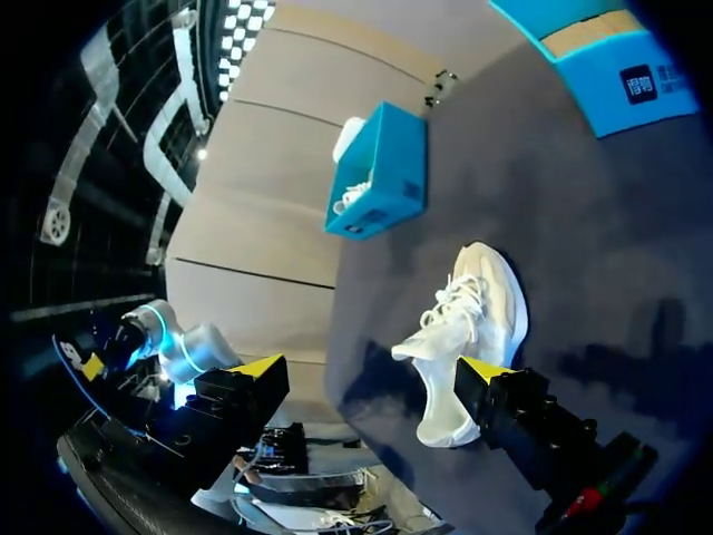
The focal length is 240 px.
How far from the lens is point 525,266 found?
0.915 feet

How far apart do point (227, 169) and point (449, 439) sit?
2.082 metres

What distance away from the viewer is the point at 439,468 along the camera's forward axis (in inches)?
12.24

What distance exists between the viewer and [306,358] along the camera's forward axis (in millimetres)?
1934

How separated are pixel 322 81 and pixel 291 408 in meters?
2.920

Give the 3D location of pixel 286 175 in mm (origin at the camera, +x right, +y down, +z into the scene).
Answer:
(-700, -810, 1721)

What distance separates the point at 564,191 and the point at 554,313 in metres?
0.165

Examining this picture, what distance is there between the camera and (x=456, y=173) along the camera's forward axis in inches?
17.14

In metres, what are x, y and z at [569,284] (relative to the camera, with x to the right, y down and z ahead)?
(0.243, 0.013, 0.212)

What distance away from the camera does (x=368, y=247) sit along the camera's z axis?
0.772 meters

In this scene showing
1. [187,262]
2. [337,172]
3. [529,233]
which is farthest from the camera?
[187,262]

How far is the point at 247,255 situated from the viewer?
154.2 cm

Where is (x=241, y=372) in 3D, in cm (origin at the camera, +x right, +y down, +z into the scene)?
(-5.4, 4.0, 7.9)

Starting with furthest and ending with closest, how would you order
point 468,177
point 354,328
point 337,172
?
point 337,172 → point 354,328 → point 468,177

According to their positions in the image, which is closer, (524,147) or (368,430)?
(524,147)

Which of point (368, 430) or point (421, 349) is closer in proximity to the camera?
point (421, 349)

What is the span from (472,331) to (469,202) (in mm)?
262

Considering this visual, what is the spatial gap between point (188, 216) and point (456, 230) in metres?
1.859

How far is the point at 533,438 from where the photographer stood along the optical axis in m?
0.041

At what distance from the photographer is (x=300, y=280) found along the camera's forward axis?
5.579ft

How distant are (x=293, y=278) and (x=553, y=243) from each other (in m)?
1.660

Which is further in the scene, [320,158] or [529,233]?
[320,158]

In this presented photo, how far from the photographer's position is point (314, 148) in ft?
5.724
